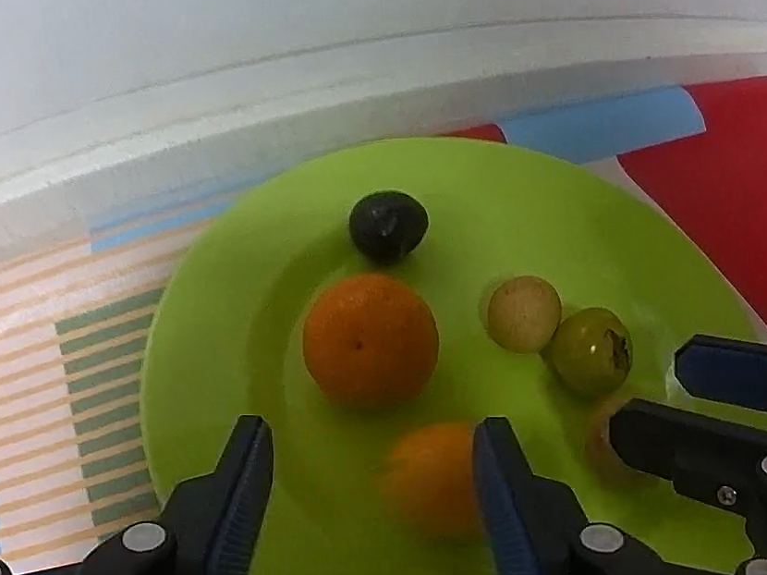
**Question:** Which would turn out longer in real life, the green fruit @ (587, 350) or the orange @ (371, 342)?
(1) the orange
(2) the green fruit
**Answer:** (1) the orange

**Question:** Direction check: does moving the green fruit @ (587, 350) to the orange @ (371, 342) mean going left or right in the image?
(1) right
(2) left
**Answer:** (2) left

